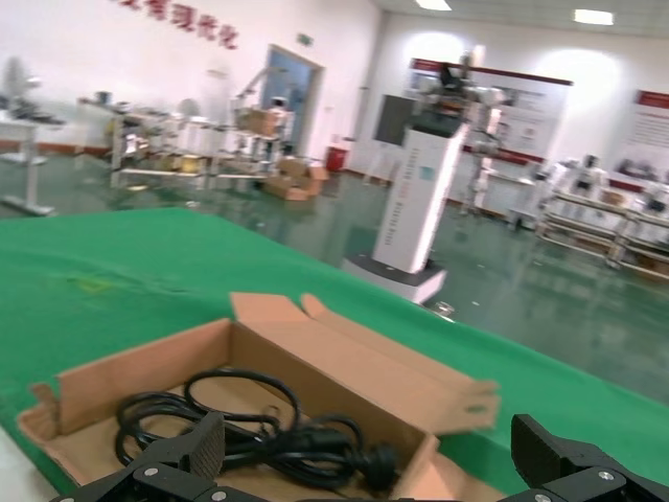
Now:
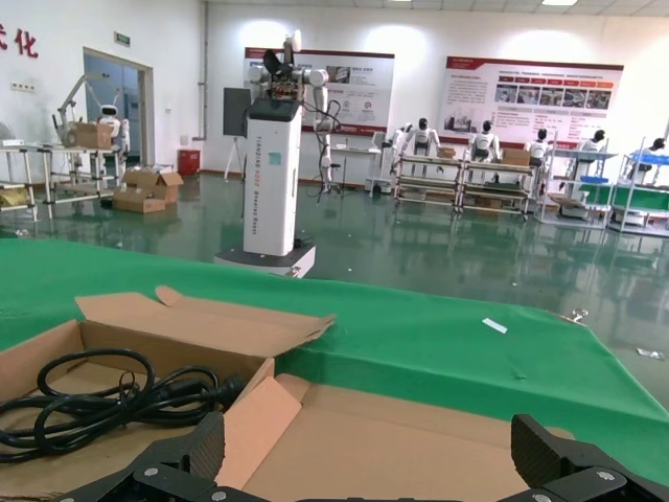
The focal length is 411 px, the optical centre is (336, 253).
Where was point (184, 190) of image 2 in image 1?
[326, 186]
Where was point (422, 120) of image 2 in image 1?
[590, 158]
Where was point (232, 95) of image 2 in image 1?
[392, 103]
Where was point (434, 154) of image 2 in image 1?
[596, 197]
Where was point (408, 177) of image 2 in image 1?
[559, 216]
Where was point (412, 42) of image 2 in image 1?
[599, 70]
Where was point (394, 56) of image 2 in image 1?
[572, 84]
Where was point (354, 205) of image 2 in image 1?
[490, 234]
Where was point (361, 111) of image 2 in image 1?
[520, 137]
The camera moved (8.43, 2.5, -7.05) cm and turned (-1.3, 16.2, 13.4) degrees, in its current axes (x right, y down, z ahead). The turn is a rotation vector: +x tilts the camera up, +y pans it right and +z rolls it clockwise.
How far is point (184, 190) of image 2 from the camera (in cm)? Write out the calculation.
Same point in image 1: (326, 186)
Lens distortion: small
With the camera's turn undone = (326, 186) rotated by (1.3, -16.2, -13.4) degrees = (189, 191)
Parallax in x = 189 - 184 = 5 px, too small to triangulate
Depth ≈ 584.2 cm
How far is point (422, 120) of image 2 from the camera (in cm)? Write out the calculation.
Same point in image 1: (590, 158)
Lens distortion: small
With the camera's turn undone = (590, 158) rotated by (1.3, -16.2, -13.4) degrees = (426, 121)
Parallax in x = 426 - 422 = 4 px, too small to triangulate
Depth ≈ 619.7 cm
